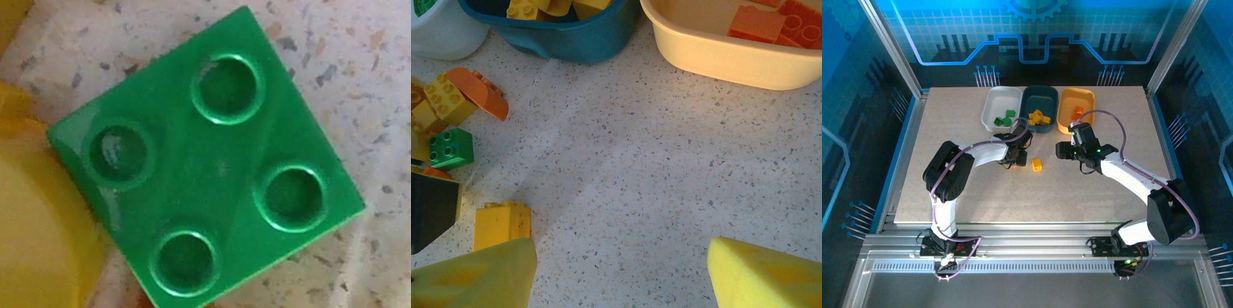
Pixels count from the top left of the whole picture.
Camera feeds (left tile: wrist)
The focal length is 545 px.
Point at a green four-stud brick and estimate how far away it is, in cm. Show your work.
Location: (206, 186)
Edges: (144, 67), (268, 268)
Size in pixels = √((268 - 144)² + (268 - 67)²) = 236 px
Real size ≈ 3.1 cm
Distance from the camera = focal length × real size / size in pixels = 545 × 3.1 / 236 = 7.2 cm
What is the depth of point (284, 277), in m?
0.093
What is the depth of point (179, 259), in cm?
7.1
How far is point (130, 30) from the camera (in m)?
0.088
